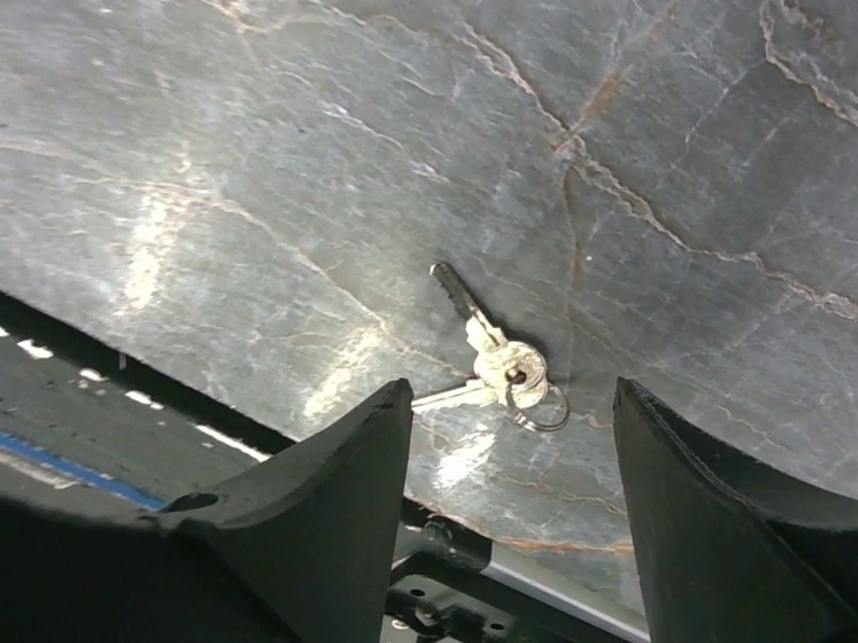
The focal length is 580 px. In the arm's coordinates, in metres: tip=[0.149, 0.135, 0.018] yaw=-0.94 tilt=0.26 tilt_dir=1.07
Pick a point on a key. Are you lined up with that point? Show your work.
Key: at (485, 338)
Going straight down, the gripper lands at: (517, 361)
Gap right in the picture ≈ -0.008 m
Gap up in the picture ≈ 0.007 m
Picture right, in the arm's axes = (cos(yaw), sin(yaw)) = (cos(-0.94), sin(-0.94)) = (0.590, -0.808)
Picture up, in the arm's axes = (-sin(yaw), cos(yaw)) = (0.808, 0.590)
Move = gap right × picture right + gap up × picture up = -0.008 × (0.590, -0.808) + 0.007 × (0.808, 0.590) = (0.001, 0.011) m
New position = tip + move = (0.149, 0.135) + (0.001, 0.011) = (0.150, 0.146) m
Distance to move = √(0.001² + 0.011²) = 0.011 m
Lined up (within 0.02 m)? 0.011 < 0.02, so yes
